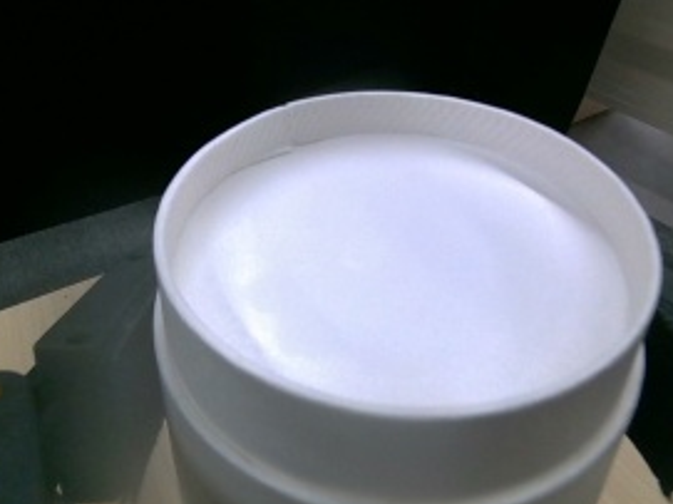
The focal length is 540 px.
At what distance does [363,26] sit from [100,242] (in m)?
0.98

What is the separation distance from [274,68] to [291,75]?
0.04m

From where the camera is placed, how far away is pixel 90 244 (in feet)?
5.15

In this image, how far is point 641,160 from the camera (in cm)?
184.5

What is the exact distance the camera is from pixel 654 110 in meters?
1.50

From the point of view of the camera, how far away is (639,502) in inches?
14.05

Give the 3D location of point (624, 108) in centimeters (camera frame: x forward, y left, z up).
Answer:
(157.2, -84.3, 42.3)

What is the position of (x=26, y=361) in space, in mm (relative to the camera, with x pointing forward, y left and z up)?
(448, 259, -91)

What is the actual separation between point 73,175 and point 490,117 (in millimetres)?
1260

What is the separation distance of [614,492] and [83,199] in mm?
1199

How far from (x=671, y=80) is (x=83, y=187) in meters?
1.52

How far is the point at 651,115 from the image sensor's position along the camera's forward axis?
4.972 feet

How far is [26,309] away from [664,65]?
62.98 inches

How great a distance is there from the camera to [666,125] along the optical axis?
1.49 metres

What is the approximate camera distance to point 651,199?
5.625ft

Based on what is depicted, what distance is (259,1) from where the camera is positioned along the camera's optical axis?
3.487 feet

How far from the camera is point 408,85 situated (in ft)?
4.16

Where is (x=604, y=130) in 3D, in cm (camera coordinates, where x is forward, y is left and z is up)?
(199.0, -99.2, 45.2)
